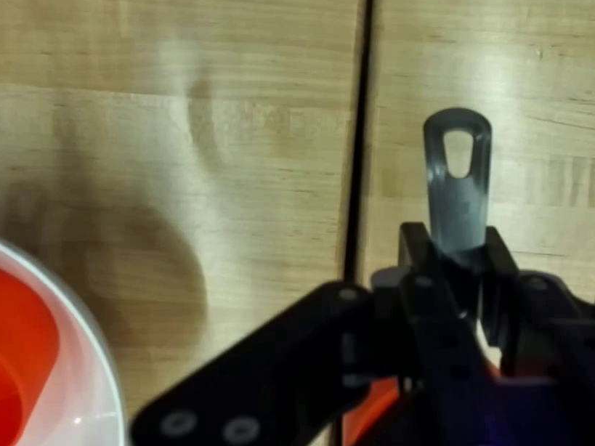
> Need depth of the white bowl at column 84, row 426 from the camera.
27 centimetres
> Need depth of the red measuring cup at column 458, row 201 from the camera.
15 centimetres
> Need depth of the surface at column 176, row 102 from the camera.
27 centimetres
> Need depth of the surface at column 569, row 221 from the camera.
27 centimetres
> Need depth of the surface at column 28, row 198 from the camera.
28 centimetres
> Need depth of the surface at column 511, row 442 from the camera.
7 centimetres
